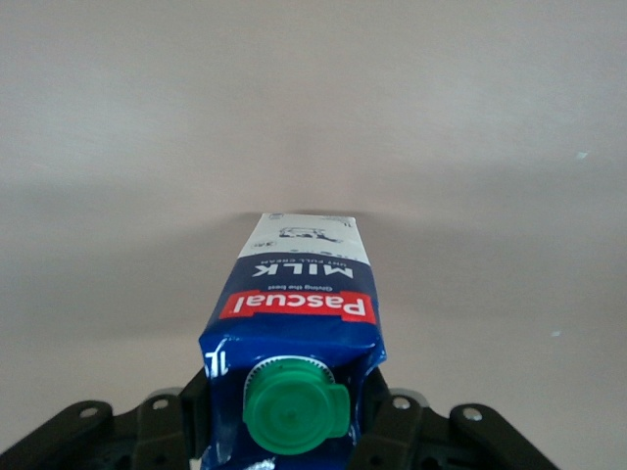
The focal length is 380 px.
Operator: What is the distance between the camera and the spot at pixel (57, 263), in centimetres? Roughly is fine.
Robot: 35 centimetres
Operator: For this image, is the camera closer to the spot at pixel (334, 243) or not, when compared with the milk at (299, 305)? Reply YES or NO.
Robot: NO
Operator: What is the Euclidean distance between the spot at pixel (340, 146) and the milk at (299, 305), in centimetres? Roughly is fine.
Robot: 22 centimetres
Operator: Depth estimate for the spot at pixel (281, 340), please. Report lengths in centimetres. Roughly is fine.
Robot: 13 centimetres
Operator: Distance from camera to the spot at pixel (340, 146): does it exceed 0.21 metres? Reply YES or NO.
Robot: YES
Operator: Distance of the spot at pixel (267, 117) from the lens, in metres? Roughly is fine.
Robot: 0.33 metres
